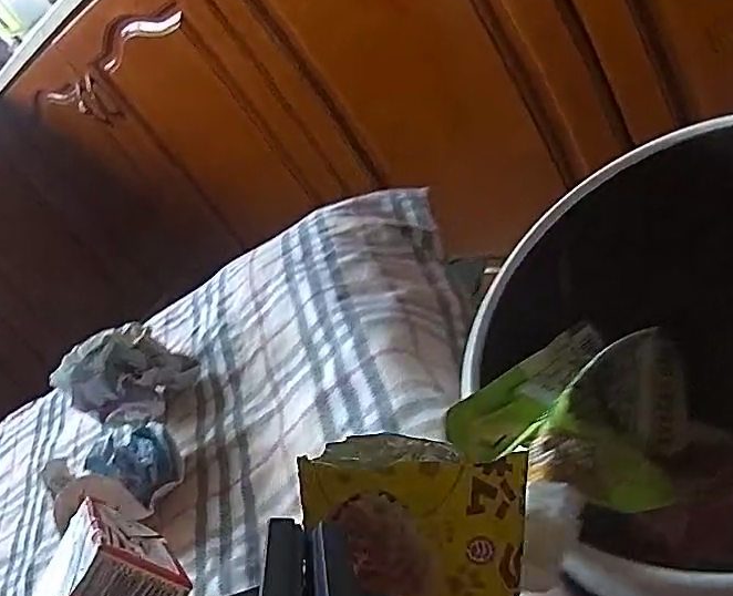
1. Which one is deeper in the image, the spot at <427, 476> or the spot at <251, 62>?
spot at <251, 62>
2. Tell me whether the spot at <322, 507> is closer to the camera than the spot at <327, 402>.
Yes.
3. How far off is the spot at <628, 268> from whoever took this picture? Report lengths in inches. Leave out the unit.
11.2
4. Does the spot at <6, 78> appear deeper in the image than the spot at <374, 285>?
Yes.
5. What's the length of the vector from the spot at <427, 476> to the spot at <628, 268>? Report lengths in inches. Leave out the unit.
7.5
